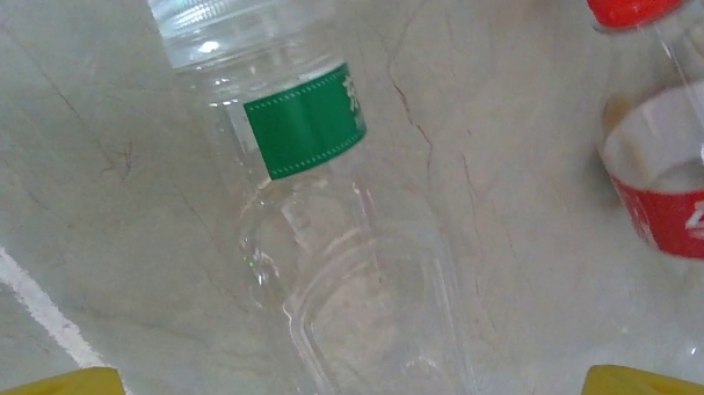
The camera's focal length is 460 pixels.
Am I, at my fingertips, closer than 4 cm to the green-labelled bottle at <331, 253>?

no

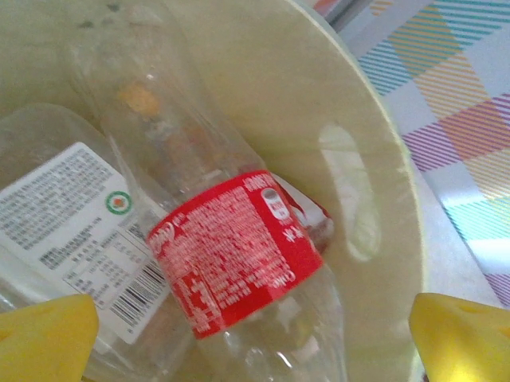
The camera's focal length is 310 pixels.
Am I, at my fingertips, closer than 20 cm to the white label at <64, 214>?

yes

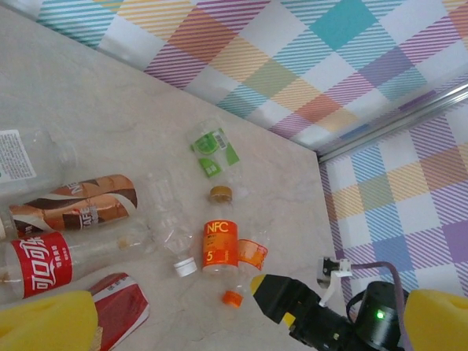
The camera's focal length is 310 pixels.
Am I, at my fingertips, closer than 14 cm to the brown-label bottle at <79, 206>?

no

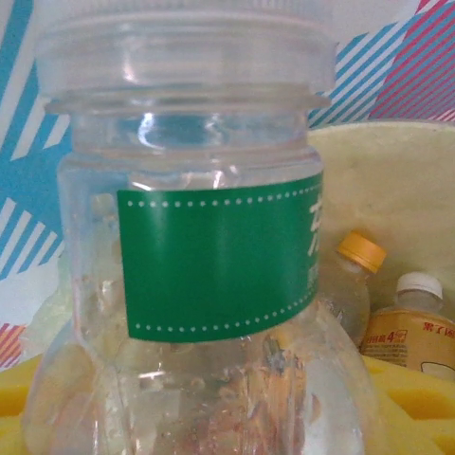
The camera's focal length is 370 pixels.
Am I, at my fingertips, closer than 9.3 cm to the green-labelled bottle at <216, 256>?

yes

